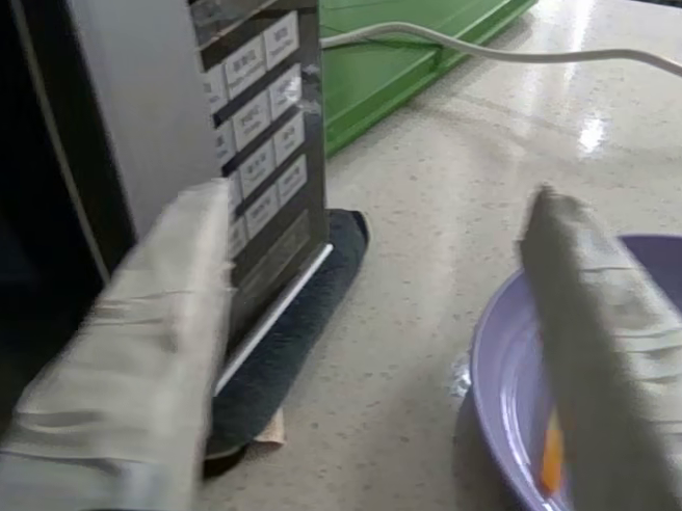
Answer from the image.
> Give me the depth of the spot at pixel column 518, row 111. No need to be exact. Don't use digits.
Nineteen inches
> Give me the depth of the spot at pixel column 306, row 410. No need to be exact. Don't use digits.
Twelve inches
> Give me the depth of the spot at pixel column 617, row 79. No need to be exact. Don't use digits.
Twenty inches
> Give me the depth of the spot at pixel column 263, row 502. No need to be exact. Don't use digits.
Eleven inches
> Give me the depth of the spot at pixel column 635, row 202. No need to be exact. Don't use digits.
Sixteen inches
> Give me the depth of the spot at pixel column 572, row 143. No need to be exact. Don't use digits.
Eighteen inches
